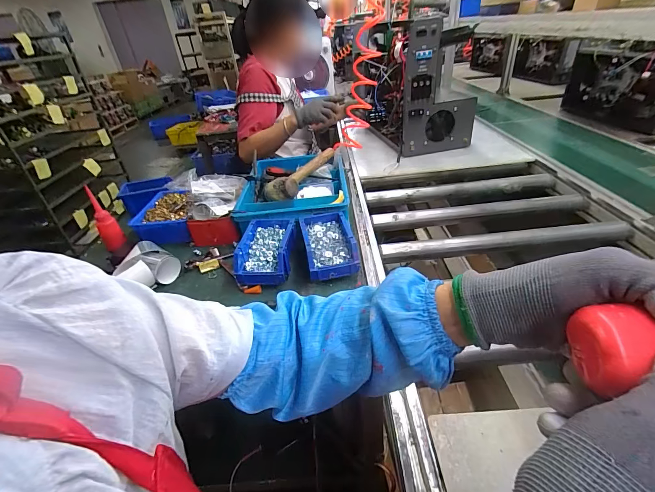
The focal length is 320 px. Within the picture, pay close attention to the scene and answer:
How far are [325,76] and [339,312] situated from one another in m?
2.469

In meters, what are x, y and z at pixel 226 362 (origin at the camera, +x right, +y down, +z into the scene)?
(-0.083, 0.095, 0.263)

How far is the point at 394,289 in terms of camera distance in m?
0.277

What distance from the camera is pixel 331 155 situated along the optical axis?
1.032 meters

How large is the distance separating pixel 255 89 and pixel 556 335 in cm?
128.3

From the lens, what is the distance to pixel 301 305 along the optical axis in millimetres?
338

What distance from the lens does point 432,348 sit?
0.887 ft

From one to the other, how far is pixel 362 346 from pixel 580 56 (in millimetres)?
2048

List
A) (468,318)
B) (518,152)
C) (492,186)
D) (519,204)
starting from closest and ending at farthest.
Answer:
(468,318)
(519,204)
(492,186)
(518,152)

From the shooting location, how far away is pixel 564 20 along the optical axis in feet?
3.500

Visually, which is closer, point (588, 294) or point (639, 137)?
point (588, 294)

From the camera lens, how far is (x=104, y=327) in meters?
0.210

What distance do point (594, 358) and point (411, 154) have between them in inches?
47.78

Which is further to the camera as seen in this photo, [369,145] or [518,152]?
[369,145]

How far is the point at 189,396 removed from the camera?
10.45 inches

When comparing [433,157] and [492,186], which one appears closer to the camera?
[492,186]

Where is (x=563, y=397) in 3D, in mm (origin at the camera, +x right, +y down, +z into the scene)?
(138, 88, 188)

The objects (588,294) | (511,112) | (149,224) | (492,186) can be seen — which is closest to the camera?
(588,294)

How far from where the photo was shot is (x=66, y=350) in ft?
0.637

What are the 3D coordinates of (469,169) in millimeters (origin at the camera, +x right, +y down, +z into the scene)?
(523, -280, 1188)

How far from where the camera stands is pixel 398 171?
3.896ft

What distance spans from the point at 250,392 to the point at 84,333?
157mm

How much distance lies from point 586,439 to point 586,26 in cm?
123.5
